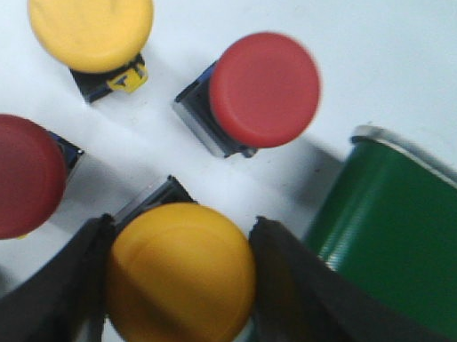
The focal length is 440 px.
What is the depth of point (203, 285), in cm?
10.6
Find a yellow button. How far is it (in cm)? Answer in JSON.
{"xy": [91, 8], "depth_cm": 13.5}
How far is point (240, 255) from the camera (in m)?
0.109
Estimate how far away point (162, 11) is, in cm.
21.6
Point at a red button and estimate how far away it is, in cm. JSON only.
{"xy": [265, 80], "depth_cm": 14.5}
